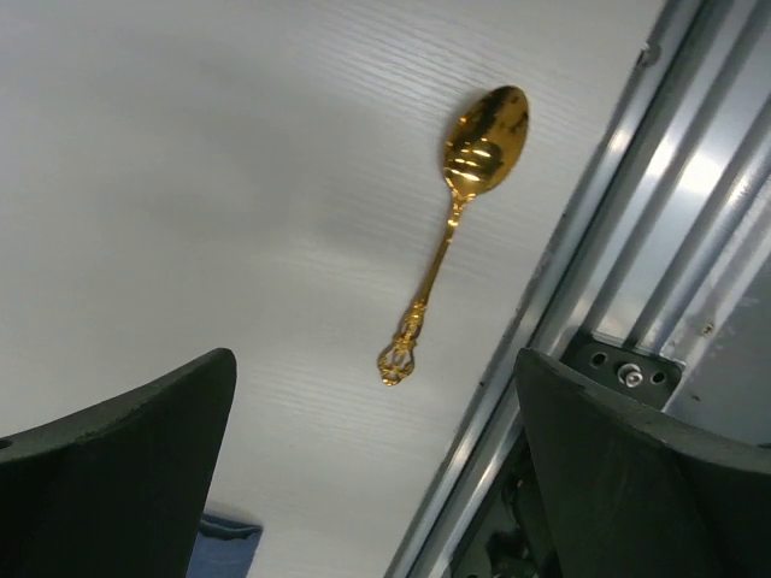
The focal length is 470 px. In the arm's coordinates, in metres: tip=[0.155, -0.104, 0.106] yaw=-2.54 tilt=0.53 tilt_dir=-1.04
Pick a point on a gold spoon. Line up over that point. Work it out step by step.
Gold spoon: pixel (483, 147)
Going straight down, the gripper lands at: (368, 265)
Offset right in the image: about 0.049 m
Offset up in the image: about 0.060 m
Image right, in the arm's axes = (cos(yaw), sin(yaw)) = (cos(-2.54), sin(-2.54)) = (-0.824, -0.566)
Image up, in the arm's axes = (-sin(yaw), cos(yaw)) = (0.566, -0.824)
Move = offset right * image right + offset up * image up = 0.049 * (-0.824, -0.566) + 0.060 * (0.566, -0.824) = (-0.006, -0.077) m
Goal = tip + move = (0.155, -0.104) + (-0.006, -0.077) = (0.149, -0.181) m
Length of the move = sqrt((-0.006)^2 + (-0.077)^2) = 0.077 m
Lined up before moving (within 0.02 m)? 0.077 >= 0.02, so no
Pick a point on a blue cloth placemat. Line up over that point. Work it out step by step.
Blue cloth placemat: pixel (225, 544)
Going straight down, the gripper lands at: (368, 265)
Offset right in the image: about -0.092 m
Offset up in the image: about -0.188 m
Image right, in the arm's axes = (cos(yaw), sin(yaw)) = (cos(-2.54), sin(-2.54)) = (-0.824, -0.566)
Image up, in the arm's axes = (-sin(yaw), cos(yaw)) = (0.566, -0.824)
Move = offset right * image right + offset up * image up = -0.092 * (-0.824, -0.566) + (-0.188) * (0.566, -0.824) = (-0.031, 0.207) m
Goal = tip + move = (0.155, -0.104) + (-0.031, 0.207) = (0.124, 0.103) m
Length of the move = sqrt((-0.031)^2 + 0.207^2) = 0.209 m
Lined up before moving (within 0.02 m)? 0.209 >= 0.02, so no
